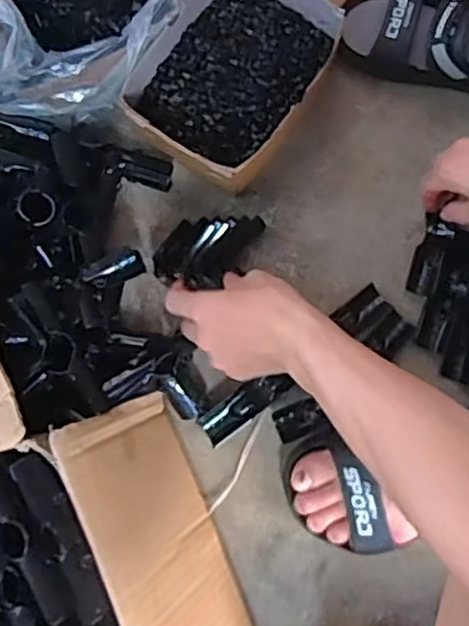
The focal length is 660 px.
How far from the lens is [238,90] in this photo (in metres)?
0.66

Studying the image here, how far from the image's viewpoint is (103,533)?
56.0cm

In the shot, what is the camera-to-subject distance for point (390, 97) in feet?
2.26

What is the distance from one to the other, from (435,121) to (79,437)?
0.48 meters

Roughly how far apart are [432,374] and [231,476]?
0.22 m

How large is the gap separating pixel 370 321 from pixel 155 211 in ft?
0.83

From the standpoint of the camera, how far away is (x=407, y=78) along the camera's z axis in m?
0.68

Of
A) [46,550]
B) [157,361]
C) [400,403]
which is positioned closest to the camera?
[400,403]

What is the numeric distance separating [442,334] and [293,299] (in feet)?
0.72

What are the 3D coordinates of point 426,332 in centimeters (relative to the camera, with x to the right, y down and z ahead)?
(19.7, 1.5, 67.4)

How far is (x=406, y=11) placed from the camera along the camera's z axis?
64.2cm

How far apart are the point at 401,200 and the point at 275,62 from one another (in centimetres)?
20.1

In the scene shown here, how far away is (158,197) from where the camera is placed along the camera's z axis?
69.0 cm

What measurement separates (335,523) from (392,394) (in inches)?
10.37

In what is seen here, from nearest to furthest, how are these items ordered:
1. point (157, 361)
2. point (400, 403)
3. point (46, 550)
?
point (400, 403)
point (46, 550)
point (157, 361)

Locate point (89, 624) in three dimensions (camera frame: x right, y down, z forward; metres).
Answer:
(-0.105, 0.222, 0.542)

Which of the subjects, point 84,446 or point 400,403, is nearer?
point 400,403

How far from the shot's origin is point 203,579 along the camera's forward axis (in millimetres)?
634

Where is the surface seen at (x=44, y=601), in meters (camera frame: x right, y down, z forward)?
(-0.138, 0.204, 0.537)

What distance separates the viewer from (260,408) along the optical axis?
68.1cm

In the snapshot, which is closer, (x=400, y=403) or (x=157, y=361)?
(x=400, y=403)

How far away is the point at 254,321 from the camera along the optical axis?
0.53 metres
